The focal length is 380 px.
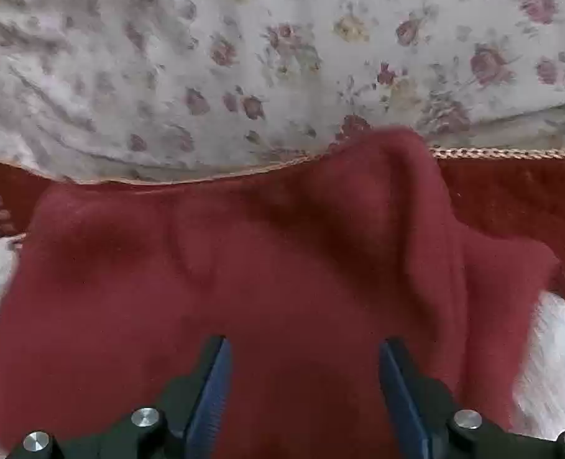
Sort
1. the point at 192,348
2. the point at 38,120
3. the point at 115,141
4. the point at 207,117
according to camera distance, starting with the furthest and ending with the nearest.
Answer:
the point at 38,120
the point at 115,141
the point at 207,117
the point at 192,348

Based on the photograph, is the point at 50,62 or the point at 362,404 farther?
the point at 50,62

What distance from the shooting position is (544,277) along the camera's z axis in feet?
0.477

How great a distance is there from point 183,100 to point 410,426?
1.159 feet

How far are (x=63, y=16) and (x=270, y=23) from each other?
36.5cm

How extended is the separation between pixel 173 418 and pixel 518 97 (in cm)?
26.7

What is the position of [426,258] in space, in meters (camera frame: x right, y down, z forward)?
(0.057, 0.011, 0.145)

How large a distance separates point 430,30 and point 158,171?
1.062 ft

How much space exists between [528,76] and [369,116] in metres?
0.125

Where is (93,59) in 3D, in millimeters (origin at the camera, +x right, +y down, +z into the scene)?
(-244, -219, 414)

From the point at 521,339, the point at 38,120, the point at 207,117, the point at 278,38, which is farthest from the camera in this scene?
the point at 38,120

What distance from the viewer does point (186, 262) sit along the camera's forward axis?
183 millimetres

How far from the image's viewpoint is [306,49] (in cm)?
27.7

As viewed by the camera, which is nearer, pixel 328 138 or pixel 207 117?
pixel 328 138

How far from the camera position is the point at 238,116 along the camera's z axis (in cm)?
33.5

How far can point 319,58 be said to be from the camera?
27.5cm

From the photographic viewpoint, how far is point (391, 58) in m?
0.249

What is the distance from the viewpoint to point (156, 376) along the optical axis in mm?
148

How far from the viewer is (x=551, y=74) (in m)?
0.195

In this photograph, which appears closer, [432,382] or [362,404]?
[432,382]

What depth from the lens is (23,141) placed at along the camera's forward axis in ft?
1.884

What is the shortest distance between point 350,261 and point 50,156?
0.565 meters

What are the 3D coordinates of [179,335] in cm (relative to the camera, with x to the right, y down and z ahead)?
(-4.6, 4.6, 15.9)
